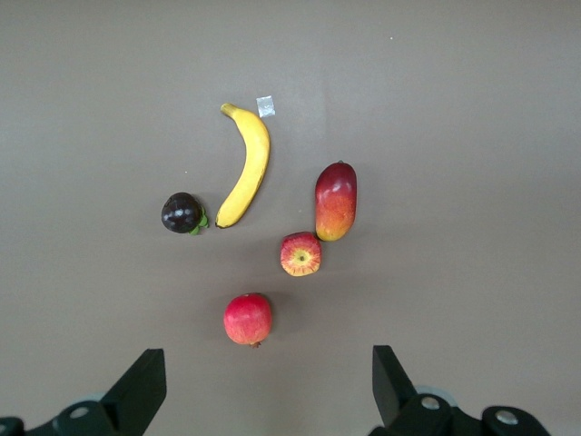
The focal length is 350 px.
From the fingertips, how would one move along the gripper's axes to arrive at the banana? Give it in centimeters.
Using the gripper's own axes, the move from the fingertips to the banana is 5.3 cm to the left, 17.2 cm up and 37.5 cm forward.
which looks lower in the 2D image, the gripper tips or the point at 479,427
The point at 479,427 is lower in the 2D image.
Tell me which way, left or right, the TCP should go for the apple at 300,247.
To grasp the apple at 300,247, the jaws have to slide right.
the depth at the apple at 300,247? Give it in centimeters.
Measured from the camera, the apple at 300,247 is 52.5 cm away.
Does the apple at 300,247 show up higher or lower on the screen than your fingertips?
The apple at 300,247 is higher in the shot.
